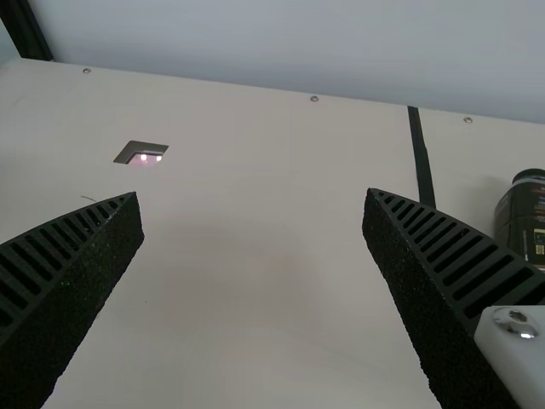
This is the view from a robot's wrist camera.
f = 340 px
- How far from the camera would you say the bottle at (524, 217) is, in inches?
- 13.0 in.
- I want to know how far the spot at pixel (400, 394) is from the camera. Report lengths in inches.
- 10.8 in.
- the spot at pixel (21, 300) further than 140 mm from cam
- Nope.
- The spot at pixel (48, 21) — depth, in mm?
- 649 mm.
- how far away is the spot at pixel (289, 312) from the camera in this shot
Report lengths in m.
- 0.320 m.
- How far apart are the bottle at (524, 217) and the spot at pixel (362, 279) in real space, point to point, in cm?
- 17.1 cm.
